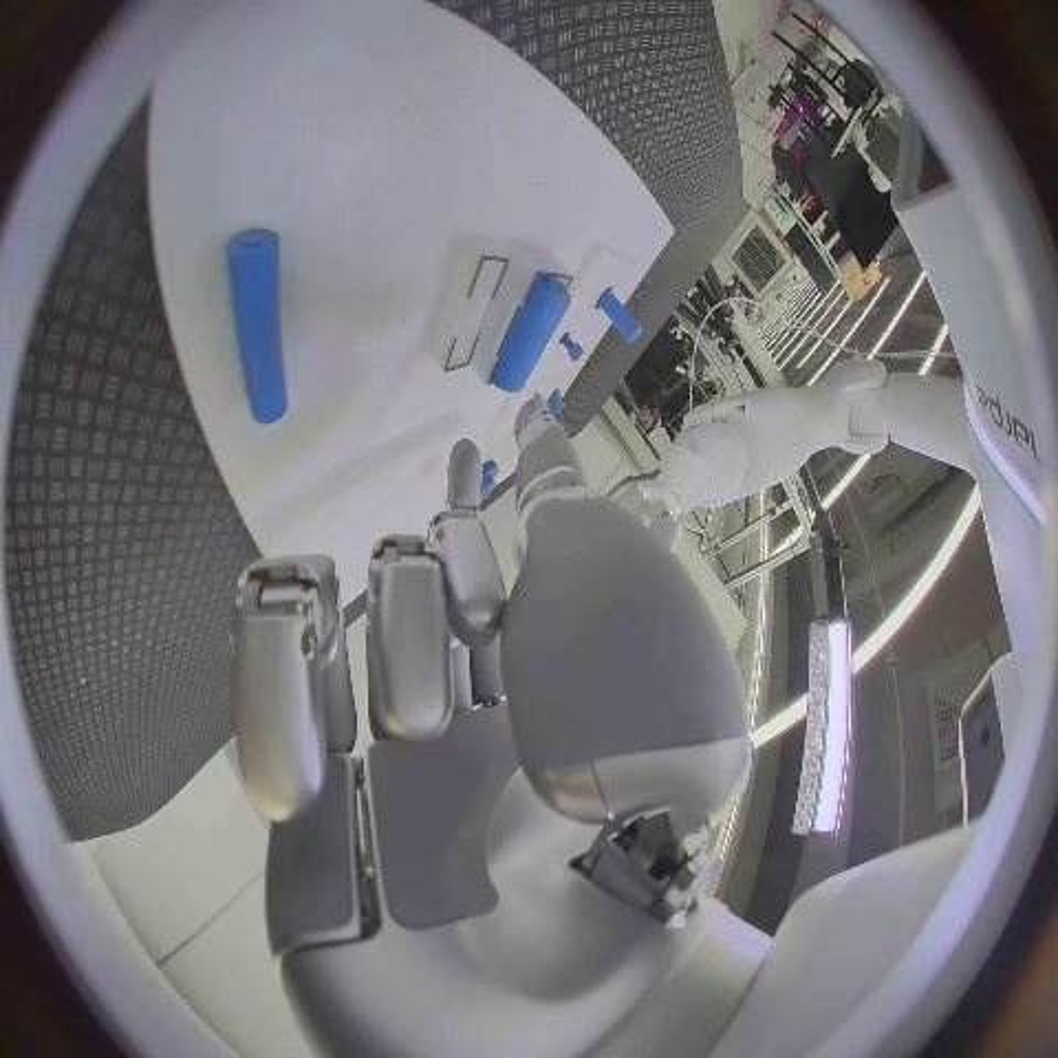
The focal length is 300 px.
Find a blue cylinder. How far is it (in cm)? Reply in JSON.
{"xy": [538, 318], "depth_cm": 14.9}
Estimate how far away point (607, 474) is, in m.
1.331
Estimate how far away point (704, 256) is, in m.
0.381
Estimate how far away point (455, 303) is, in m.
0.125
